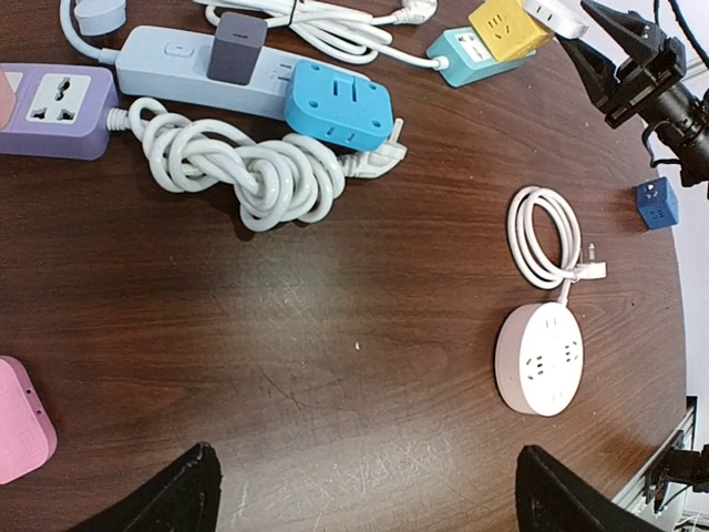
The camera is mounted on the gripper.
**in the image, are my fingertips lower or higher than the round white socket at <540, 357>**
lower

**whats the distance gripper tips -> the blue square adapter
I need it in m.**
0.186

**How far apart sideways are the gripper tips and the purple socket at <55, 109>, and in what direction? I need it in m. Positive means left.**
0.176

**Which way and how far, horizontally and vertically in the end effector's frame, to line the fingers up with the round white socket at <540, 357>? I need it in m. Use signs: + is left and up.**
-0.144, -0.091

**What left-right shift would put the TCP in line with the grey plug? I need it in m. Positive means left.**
0.073

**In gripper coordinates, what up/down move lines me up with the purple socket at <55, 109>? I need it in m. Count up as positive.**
0.113

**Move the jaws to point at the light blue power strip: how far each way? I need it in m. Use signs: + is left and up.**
0.108, 0.125

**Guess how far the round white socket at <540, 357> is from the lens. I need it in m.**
0.283

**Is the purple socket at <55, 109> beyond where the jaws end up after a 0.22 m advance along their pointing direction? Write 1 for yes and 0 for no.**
0

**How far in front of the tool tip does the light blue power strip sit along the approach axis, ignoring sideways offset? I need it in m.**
0.156

